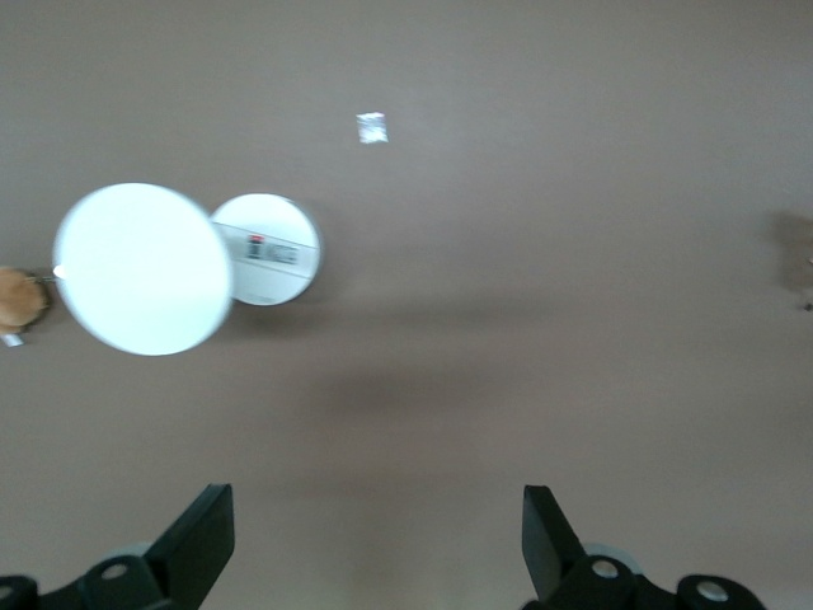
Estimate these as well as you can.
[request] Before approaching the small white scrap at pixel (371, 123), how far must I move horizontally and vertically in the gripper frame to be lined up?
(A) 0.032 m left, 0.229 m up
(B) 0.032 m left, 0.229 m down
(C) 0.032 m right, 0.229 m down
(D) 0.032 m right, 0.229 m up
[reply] A
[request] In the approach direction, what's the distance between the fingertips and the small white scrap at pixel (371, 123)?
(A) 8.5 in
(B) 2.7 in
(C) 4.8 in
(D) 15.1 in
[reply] D
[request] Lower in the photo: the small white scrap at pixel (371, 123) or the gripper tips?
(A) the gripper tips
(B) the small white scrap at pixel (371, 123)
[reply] A
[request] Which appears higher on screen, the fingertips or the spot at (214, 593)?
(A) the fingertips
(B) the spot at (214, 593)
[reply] A
